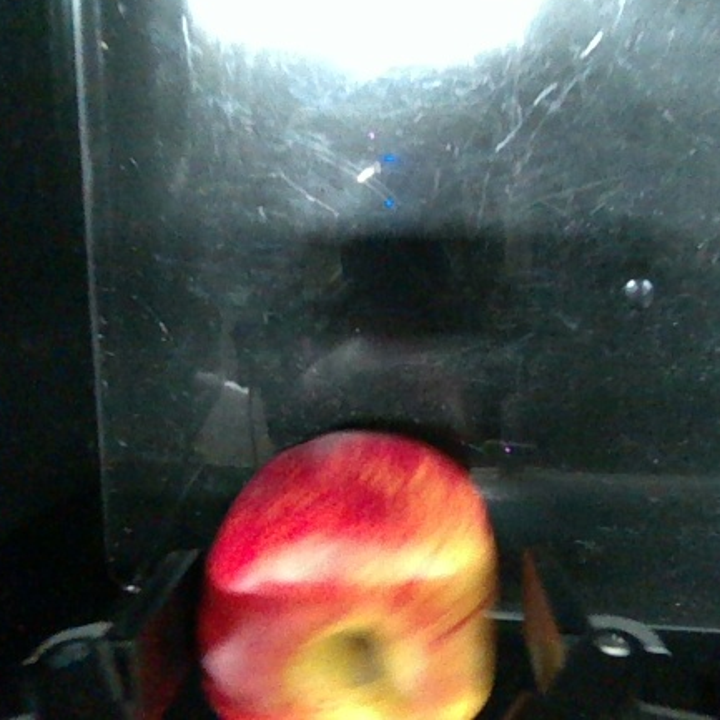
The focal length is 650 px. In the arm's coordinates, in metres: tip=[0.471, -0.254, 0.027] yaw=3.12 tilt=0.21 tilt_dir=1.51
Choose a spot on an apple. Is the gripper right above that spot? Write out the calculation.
Apple: at (346, 579)
Where the gripper would land: (365, 571)
Error right in the picture ≈ -0.001 m
Error up in the picture ≈ 0.018 m
Picture right, in the arm's axes = (cos(yaw), sin(yaw)) = (cos(3.12), sin(3.12)) = (-1.000, 0.022)
Picture up, in the arm's axes = (-sin(yaw), cos(yaw)) = (-0.022, -1.000)
Move = error right × picture right + error up × picture up = -0.001 × (-1.000, 0.022) + 0.018 × (-0.022, -1.000) = (0.001, -0.018) m
Goal = tip + move = (0.471, -0.254) + (0.001, -0.018) = (0.472, -0.272) m
Length of the move = √(0.001² + (-0.018)²) = 0.018 m
Lined up (within 0.02 m)? 0.018 < 0.02, so yes
